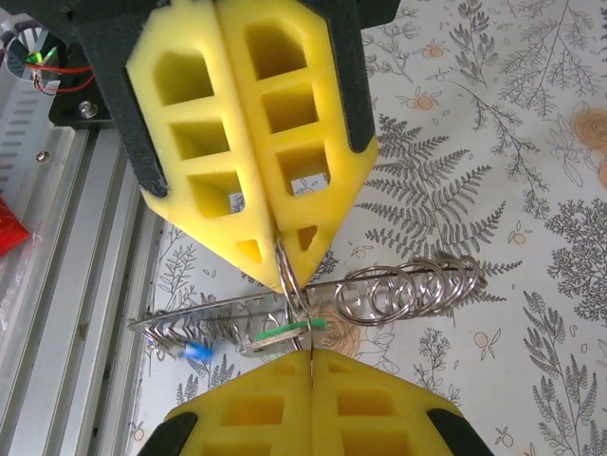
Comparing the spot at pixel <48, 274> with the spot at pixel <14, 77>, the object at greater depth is the spot at pixel <14, 77>.
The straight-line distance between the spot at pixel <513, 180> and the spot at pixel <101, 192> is 29.9 cm.
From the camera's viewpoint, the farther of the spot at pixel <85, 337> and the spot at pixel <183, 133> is the spot at pixel <85, 337>.
